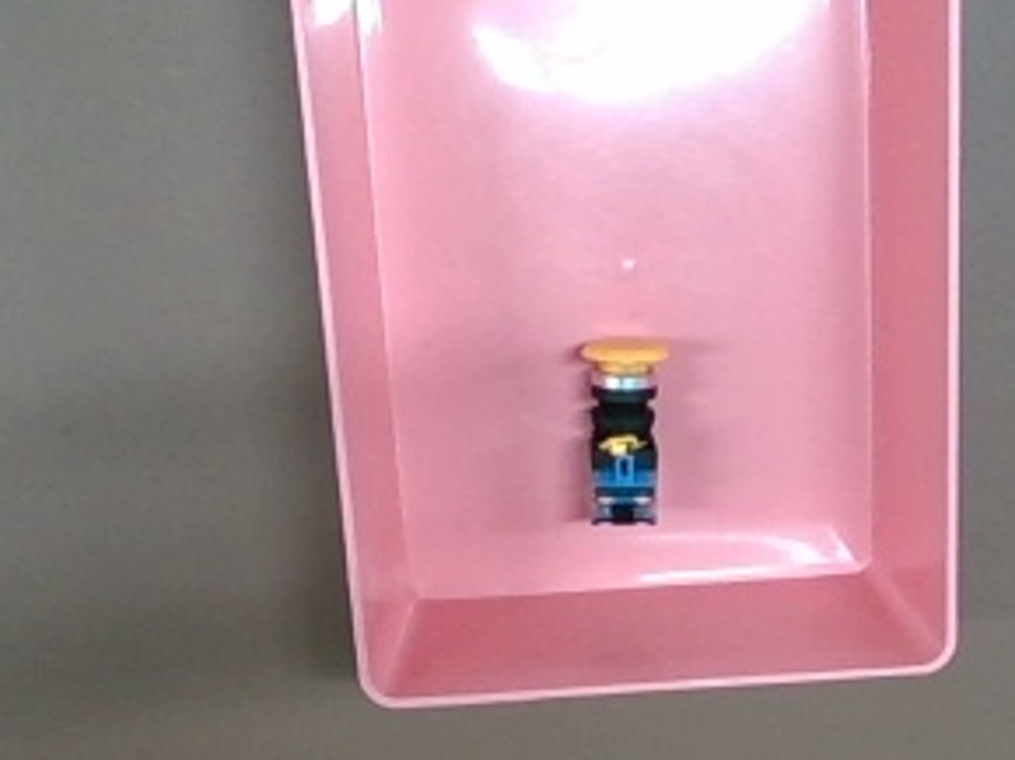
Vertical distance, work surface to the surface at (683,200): 0.0 centimetres
